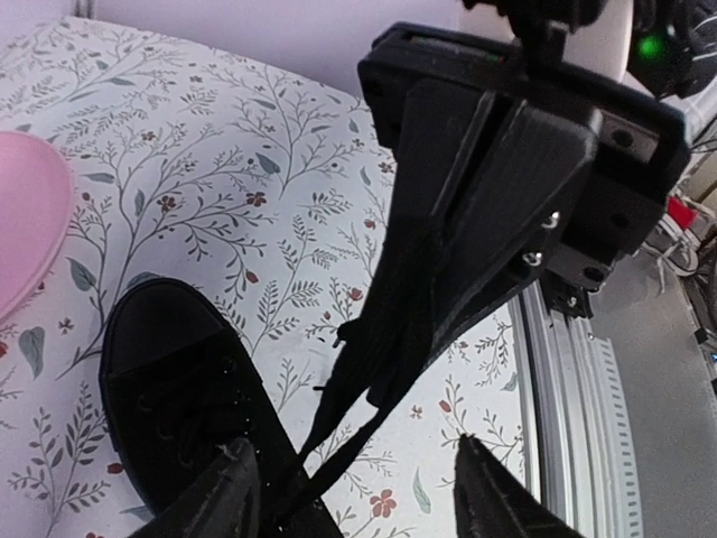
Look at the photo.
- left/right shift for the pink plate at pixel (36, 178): 0.252 m left
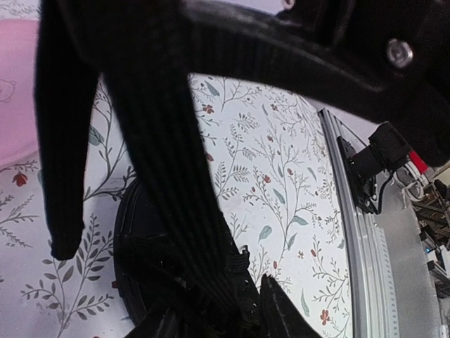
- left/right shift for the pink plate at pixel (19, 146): 0.158 m left
